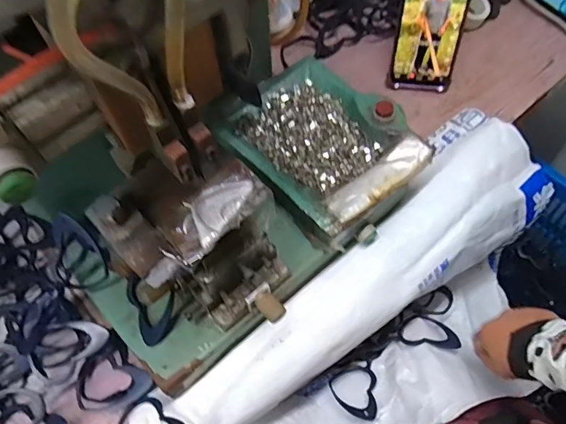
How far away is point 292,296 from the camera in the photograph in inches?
18.76

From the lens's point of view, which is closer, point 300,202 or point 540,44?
point 300,202

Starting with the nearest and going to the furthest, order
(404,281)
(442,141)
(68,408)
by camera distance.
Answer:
(68,408), (404,281), (442,141)

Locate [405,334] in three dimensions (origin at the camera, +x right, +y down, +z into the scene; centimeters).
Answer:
(15.8, 15.7, 58.2)

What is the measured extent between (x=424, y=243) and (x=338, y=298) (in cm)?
11.2

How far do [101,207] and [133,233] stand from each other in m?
0.027

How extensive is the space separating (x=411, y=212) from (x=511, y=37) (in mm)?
330

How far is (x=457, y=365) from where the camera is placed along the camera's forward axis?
1.718 ft

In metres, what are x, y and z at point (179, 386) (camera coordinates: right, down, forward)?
(-0.098, 0.167, 0.426)

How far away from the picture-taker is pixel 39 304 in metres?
0.451

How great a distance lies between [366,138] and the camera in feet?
1.675

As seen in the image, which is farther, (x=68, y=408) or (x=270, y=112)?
(x=270, y=112)

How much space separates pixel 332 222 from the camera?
17.80 inches

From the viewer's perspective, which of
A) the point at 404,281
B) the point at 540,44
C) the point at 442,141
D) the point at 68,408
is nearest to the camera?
the point at 68,408

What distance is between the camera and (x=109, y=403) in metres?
0.431

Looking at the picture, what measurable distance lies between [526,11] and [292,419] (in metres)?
0.651

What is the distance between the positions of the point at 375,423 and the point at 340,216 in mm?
246

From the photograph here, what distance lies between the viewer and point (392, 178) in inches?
18.89

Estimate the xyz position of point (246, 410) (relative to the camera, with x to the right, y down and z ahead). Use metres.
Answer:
(-0.035, 0.195, 0.436)

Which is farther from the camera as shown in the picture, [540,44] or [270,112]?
[540,44]

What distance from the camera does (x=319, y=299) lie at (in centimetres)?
47.9

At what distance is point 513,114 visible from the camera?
60.9 centimetres

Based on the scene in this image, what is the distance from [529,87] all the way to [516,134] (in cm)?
11.3
